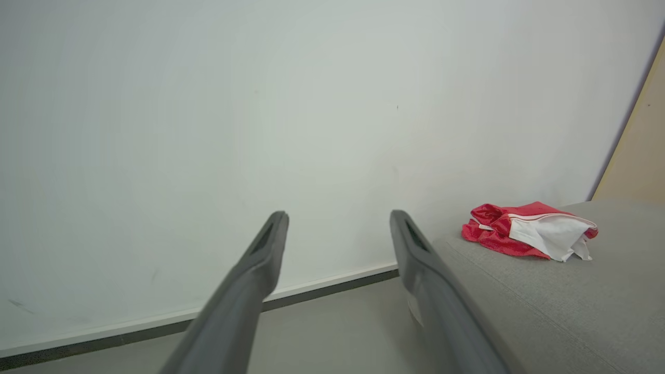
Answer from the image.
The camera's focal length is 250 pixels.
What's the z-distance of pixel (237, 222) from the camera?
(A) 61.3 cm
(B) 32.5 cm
(A)
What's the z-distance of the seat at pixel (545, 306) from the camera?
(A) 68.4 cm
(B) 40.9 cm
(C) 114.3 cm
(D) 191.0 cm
(B)
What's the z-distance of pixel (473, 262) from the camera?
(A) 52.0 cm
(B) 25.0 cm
(A)
